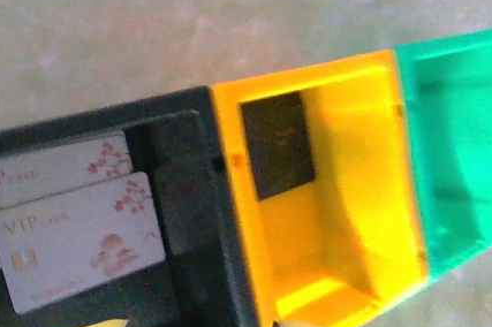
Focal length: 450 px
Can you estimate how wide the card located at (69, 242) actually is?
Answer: About 0.054 meters across.
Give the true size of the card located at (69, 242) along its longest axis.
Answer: It measures roughly 0.085 meters.
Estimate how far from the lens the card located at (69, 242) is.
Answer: Roughly 0.241 meters from the viewpoint.
